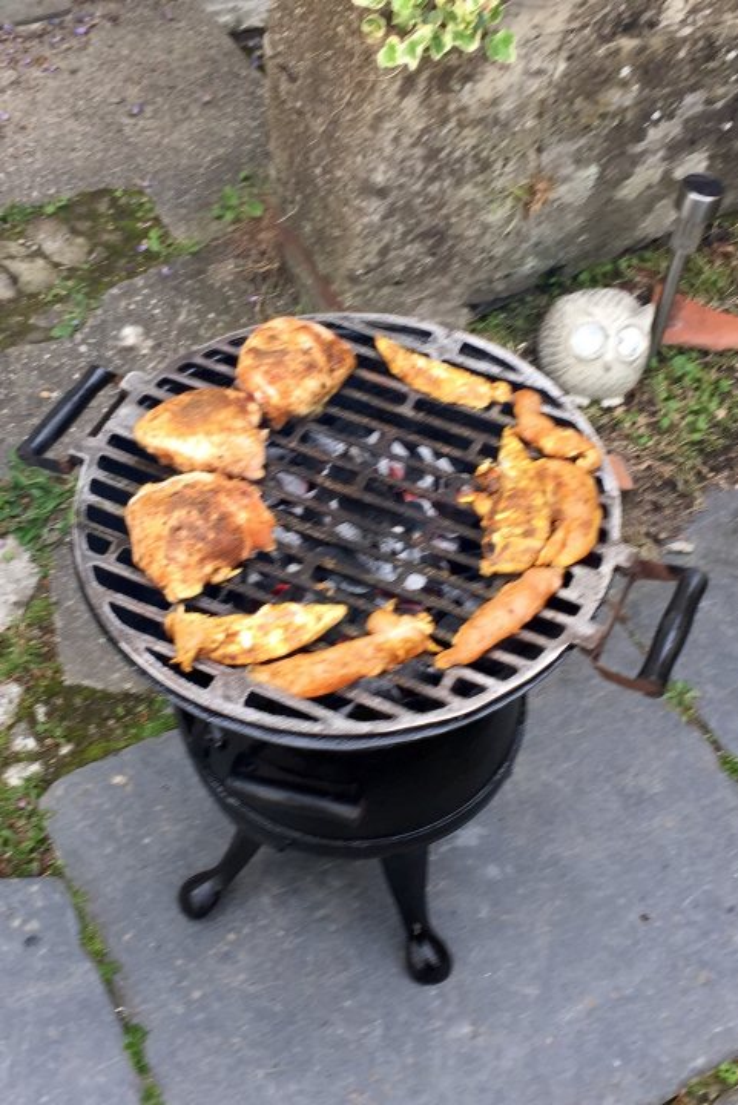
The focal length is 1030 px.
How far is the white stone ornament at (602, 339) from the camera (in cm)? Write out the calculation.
Endpoints: (605, 287), (605, 406)
Actual size ≈ 13.5 cm
Size in pixels = 406 - 287 = 119 px
Depth = focal length × actual size / size in pixels = 1030 × 13.5 / 119 = 116.8 cm
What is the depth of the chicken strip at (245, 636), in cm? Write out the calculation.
Endpoints: (165, 620), (345, 616)
Actual size ≈ 10.4 cm
Size in pixels = √((345 - 165)² + (620 - 616)²) = 180 px
Depth = focal length × actual size / size in pixels = 1030 × 10.4 / 180 = 59.5 cm
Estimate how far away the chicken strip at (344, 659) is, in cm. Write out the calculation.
Endpoints: (264, 686), (429, 616)
Actual size ≈ 10.2 cm
Size in pixels = √((429 - 264)² + (686 - 616)²) = 179 px
Depth = focal length × actual size / size in pixels = 1030 × 10.2 / 179 = 58.7 cm
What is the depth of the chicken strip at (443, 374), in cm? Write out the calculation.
Endpoints: (375, 348), (512, 399)
Actual size ≈ 10.5 cm
Size in pixels = √((512 - 375)² + (399 - 348)²) = 146 px
Depth = focal length × actual size / size in pixels = 1030 × 10.5 / 146 = 74.1 cm
